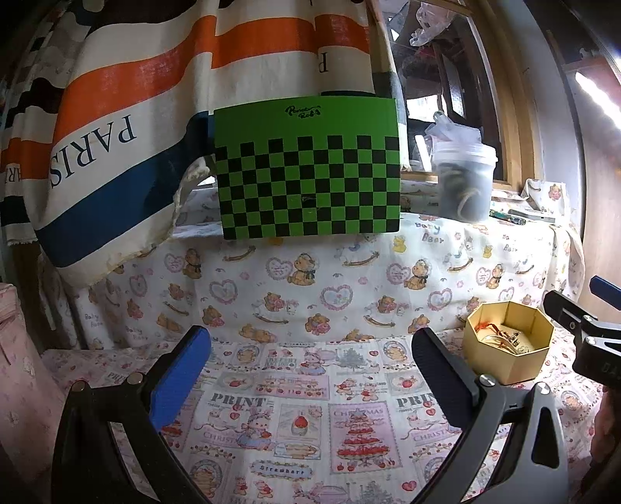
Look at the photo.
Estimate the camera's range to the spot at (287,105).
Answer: About 18.1 centimeters
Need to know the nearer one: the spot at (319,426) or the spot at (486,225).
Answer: The spot at (319,426)
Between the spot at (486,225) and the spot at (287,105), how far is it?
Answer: About 27.1 centimeters
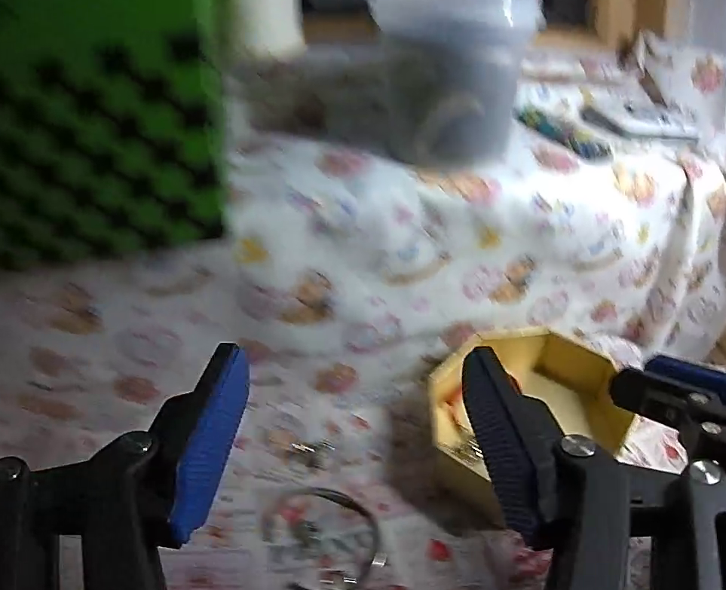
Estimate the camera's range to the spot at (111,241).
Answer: About 18.0 centimeters
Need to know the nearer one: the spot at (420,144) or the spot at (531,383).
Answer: The spot at (420,144)
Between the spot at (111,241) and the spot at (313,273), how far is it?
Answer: About 10.6 centimeters
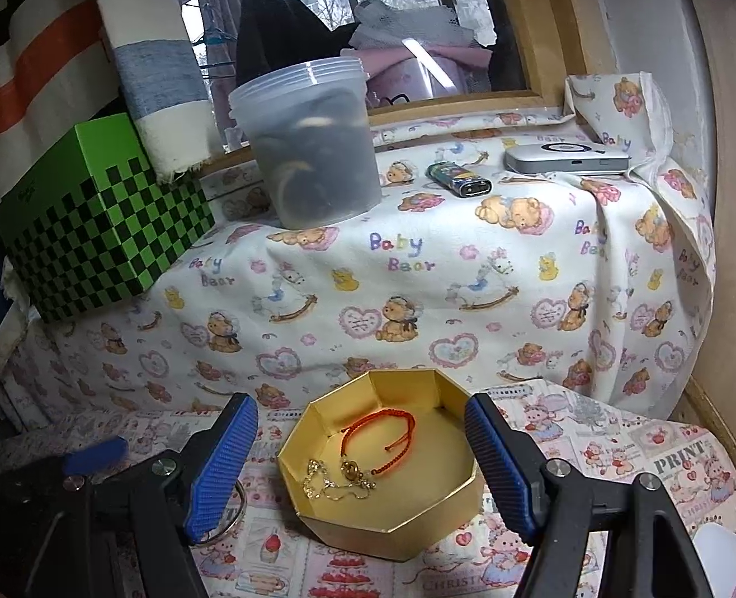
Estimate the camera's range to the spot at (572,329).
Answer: About 22.4 centimeters
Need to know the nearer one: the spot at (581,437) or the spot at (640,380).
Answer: The spot at (581,437)
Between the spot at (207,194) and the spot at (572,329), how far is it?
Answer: About 34.6 centimeters
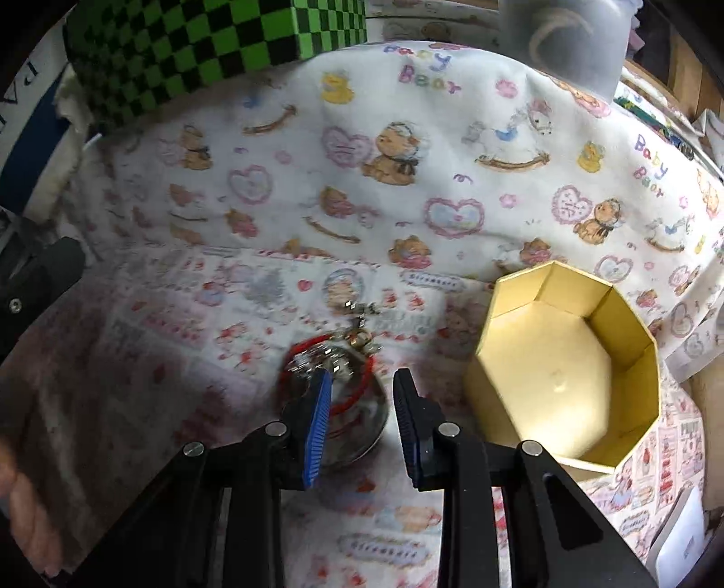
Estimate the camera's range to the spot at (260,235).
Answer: About 20.4 centimeters
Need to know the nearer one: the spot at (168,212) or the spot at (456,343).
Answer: The spot at (456,343)
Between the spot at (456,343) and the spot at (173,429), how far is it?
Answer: About 18.4 centimeters
